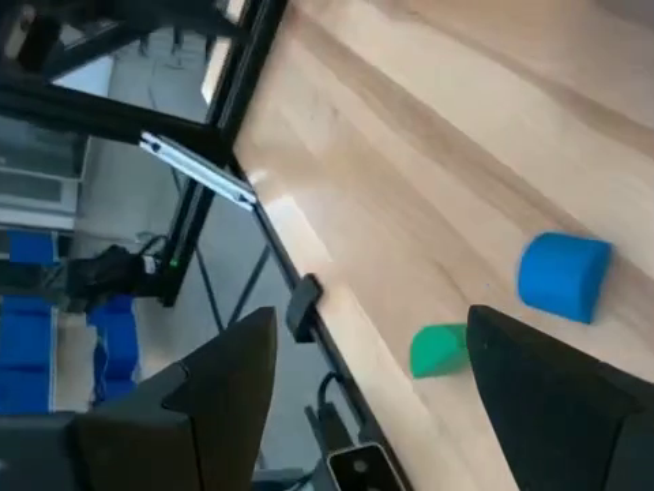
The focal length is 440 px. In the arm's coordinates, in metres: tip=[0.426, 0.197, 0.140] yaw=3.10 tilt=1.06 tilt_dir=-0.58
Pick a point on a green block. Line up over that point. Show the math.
Green block: at (439, 349)
Spot straight below the gripper: (633, 310)
Gap right in the picture: about -0.077 m
Gap up in the picture: about -0.021 m
Picture right, in the arm's axes = (cos(yaw), sin(yaw)) = (cos(3.10), sin(3.10)) = (-0.999, 0.042)
Picture up, in the arm's axes = (-sin(yaw), cos(yaw)) = (-0.042, -0.999)
Move = gap right * picture right + gap up * picture up = -0.077 * (-0.999, 0.042) + (-0.021) * (-0.042, -0.999) = (0.078, 0.018) m
New position = tip + move = (0.426, 0.197) + (0.078, 0.018) = (0.504, 0.215) m
Distance to move = sqrt(0.078^2 + 0.018^2) = 0.080 m
Lined up before moving (within 0.02 m)? 0.080 >= 0.02, so no
